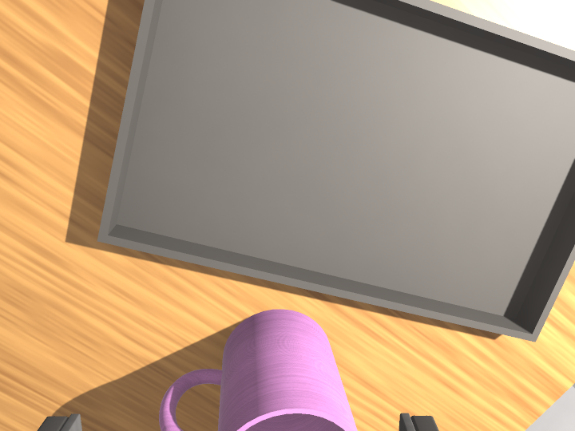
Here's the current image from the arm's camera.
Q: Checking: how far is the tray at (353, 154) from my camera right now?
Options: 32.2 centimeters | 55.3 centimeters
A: 32.2 centimeters
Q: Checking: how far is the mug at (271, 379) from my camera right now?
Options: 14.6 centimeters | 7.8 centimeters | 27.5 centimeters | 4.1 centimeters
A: 27.5 centimeters
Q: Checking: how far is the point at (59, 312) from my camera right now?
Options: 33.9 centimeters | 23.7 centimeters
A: 33.9 centimeters
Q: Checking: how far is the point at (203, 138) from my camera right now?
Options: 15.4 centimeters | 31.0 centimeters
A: 31.0 centimeters
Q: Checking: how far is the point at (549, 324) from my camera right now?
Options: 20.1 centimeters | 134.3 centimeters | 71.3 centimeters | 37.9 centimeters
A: 37.9 centimeters
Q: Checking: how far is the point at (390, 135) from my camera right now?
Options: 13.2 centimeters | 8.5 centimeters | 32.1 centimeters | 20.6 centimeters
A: 32.1 centimeters
